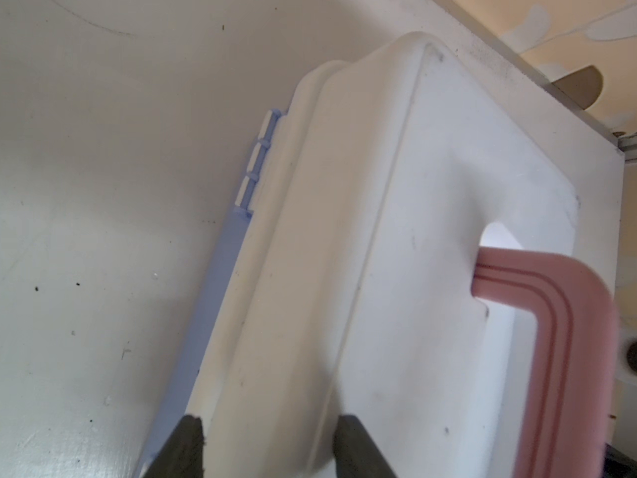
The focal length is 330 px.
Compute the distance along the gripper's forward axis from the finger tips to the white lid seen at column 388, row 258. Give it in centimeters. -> Estimated 2.6 cm.
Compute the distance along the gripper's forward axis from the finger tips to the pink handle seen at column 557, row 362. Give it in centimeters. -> Estimated 0.5 cm.
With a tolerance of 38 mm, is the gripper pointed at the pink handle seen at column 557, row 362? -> no
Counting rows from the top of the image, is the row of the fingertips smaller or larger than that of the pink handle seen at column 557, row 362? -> The row number is larger for the fingertips.
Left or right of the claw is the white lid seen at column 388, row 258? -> Right!
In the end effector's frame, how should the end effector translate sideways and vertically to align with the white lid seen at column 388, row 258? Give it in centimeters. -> Move 3.7 cm to the right and 4.0 cm up.
